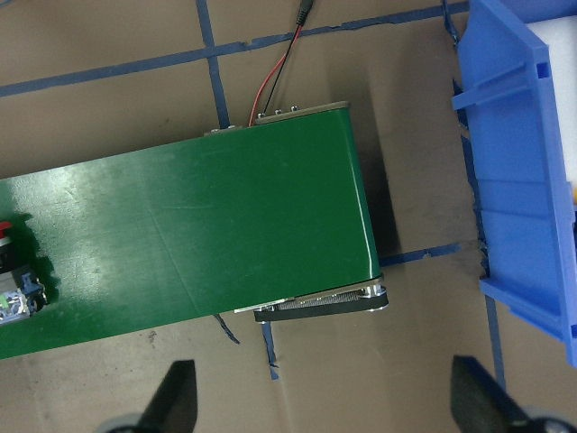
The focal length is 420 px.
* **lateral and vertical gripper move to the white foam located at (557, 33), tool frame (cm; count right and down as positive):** [24.0, -20.3]
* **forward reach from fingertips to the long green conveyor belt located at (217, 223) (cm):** 20.0
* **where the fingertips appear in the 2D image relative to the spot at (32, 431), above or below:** above
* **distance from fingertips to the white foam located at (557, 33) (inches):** 16.0
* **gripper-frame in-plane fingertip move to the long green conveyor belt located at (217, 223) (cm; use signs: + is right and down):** [-7.4, -3.0]
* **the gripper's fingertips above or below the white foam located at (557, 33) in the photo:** below
